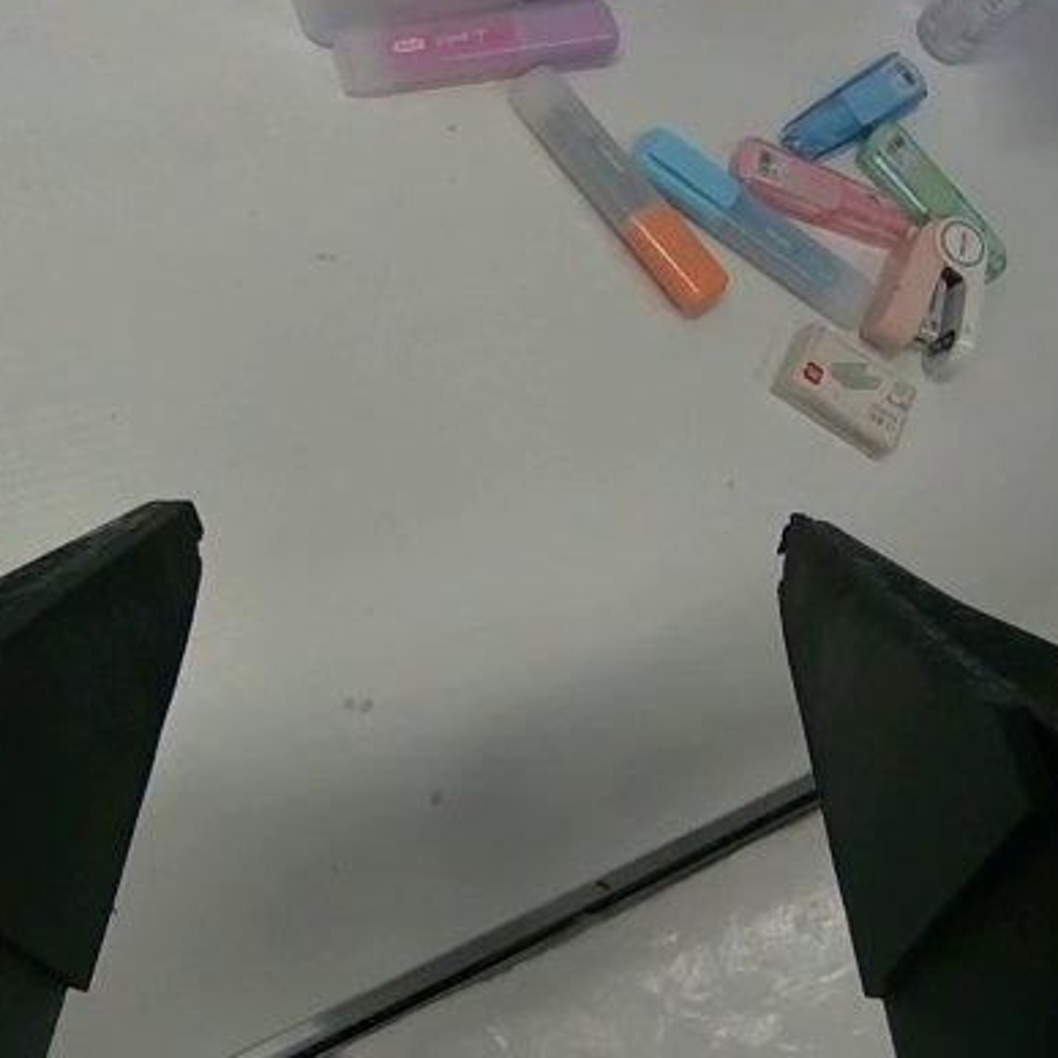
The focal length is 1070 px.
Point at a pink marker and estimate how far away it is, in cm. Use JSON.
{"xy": [383, 61], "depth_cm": 41.1}
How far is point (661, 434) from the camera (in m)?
0.416
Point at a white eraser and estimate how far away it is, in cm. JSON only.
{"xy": [833, 377], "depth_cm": 42.9}
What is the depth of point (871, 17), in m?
0.509
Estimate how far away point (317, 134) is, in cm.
40.7
